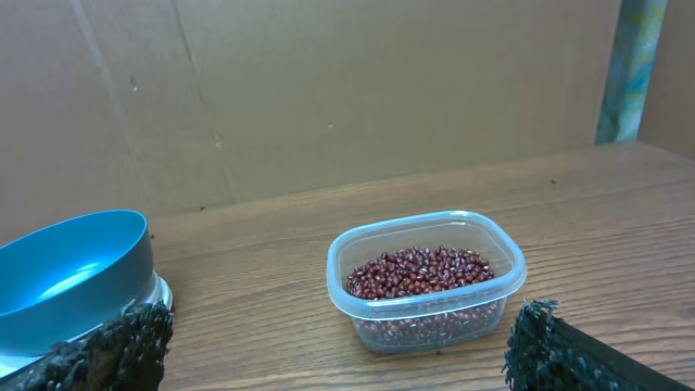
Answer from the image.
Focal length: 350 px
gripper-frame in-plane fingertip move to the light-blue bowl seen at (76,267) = left 31 cm, down 17 cm
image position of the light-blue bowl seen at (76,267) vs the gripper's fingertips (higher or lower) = higher
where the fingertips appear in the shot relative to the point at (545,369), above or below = above
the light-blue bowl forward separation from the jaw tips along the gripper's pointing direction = 25 cm
